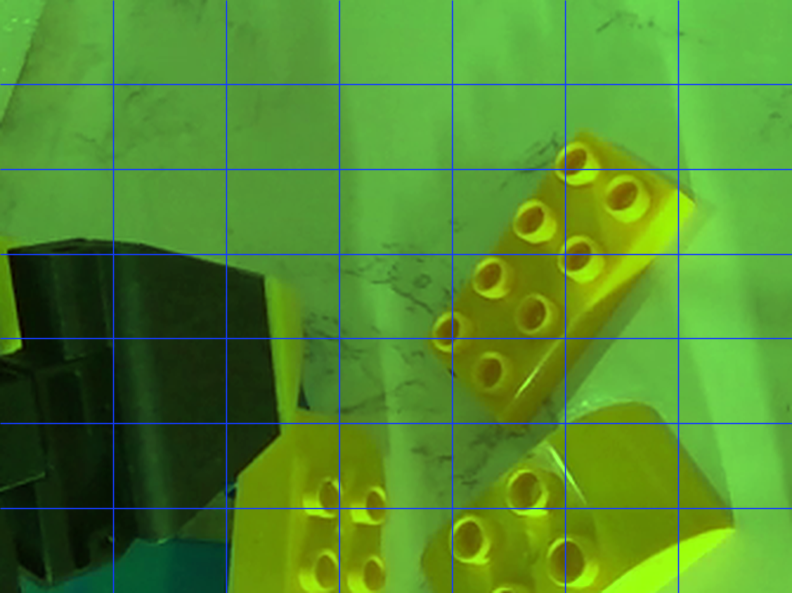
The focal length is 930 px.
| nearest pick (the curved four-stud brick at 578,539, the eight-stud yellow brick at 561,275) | The curved four-stud brick |
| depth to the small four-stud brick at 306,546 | 206 millimeters |
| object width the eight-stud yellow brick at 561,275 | 32 millimeters |
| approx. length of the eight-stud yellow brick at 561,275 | 63 millimeters |
